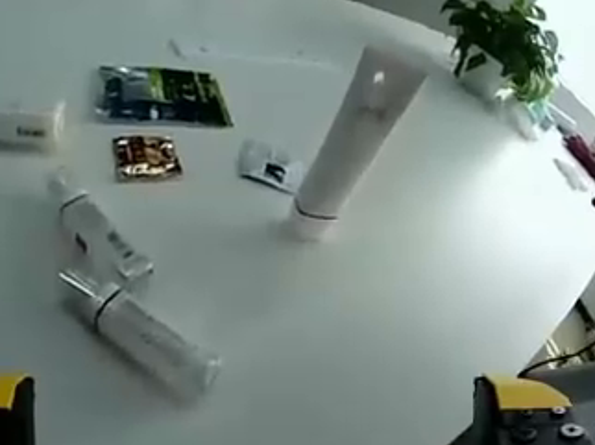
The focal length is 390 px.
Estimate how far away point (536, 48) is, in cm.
77.9
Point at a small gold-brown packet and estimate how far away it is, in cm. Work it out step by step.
Location: (148, 154)
Edges: (113, 157), (178, 157)
Size in the image = 178 - 113 = 65 px
Real size ~ 6.4 cm
Distance = focal length * real size / size in the image = 390 * 6.4 / 65 = 38.4 cm
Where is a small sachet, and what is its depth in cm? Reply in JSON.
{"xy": [268, 165], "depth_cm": 41.3}
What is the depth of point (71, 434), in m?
0.187
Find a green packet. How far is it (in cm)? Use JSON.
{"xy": [161, 96], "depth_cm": 43.8}
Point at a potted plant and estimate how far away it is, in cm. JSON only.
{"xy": [505, 52], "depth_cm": 81.5}
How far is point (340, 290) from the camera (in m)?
0.331
